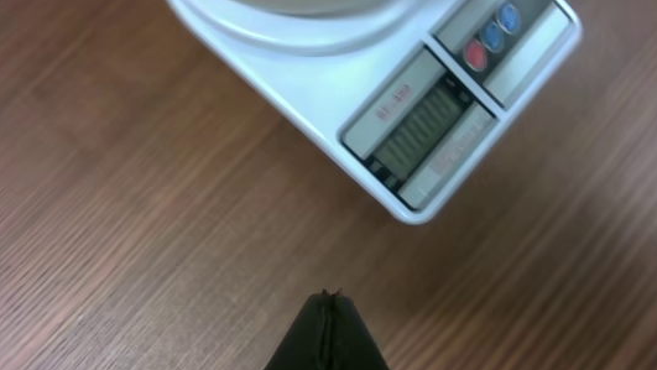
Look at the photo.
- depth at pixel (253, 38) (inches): 7
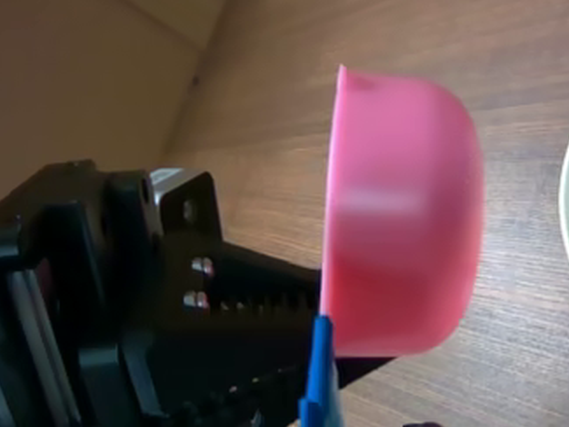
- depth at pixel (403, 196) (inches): 5
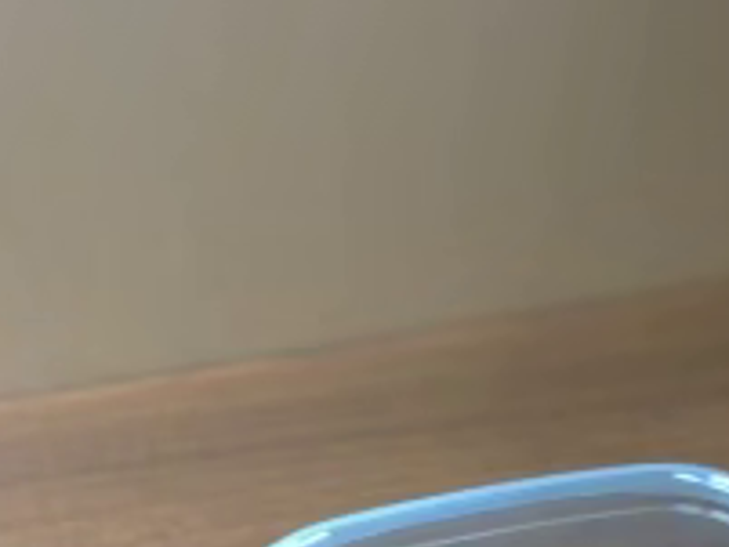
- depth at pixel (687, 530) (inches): 13
